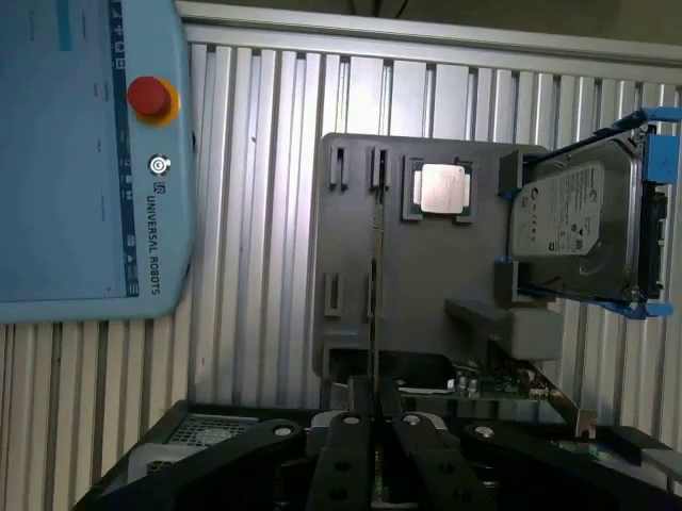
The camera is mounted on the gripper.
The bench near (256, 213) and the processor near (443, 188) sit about 16.7 centimeters from each other.
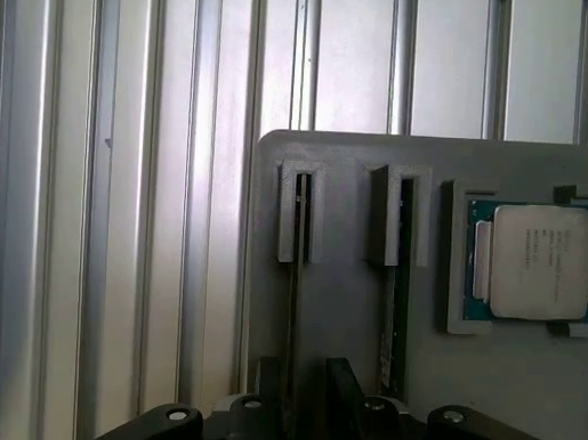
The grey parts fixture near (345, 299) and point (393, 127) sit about 7.3 centimeters from each other.
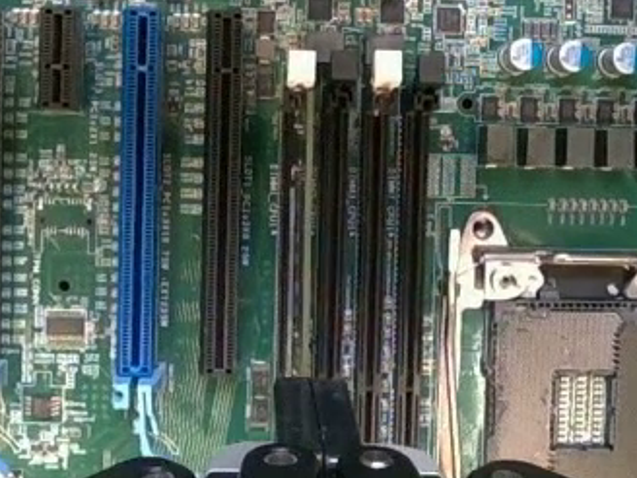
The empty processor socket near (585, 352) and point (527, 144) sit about 5.7 centimeters from each other.
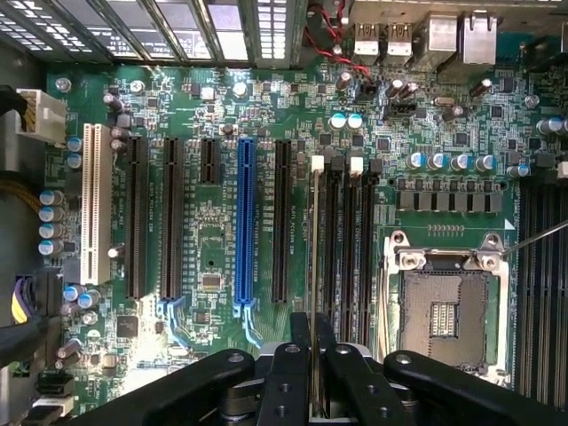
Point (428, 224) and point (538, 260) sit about 7.0 centimeters from each other.
